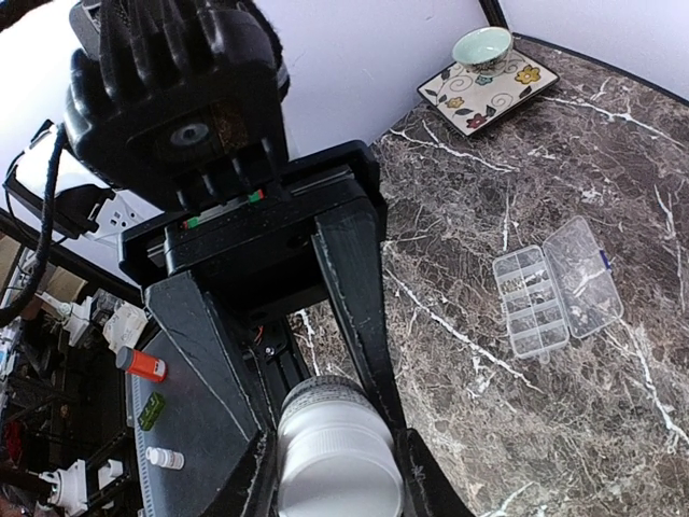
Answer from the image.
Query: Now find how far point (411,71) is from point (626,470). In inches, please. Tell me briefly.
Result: Straight-line distance, point (626,470) to point (411,71): 29.4in.
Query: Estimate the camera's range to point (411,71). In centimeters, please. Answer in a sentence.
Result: The range from the camera to point (411,71) is 67.9cm.
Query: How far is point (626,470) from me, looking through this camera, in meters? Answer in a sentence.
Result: The estimated depth of point (626,470) from the camera is 0.241m.
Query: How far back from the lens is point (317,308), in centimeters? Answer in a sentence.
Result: Looking through the camera, point (317,308) is about 57.5cm away.
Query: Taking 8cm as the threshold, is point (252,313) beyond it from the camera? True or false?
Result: true
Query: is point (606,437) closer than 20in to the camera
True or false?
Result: true
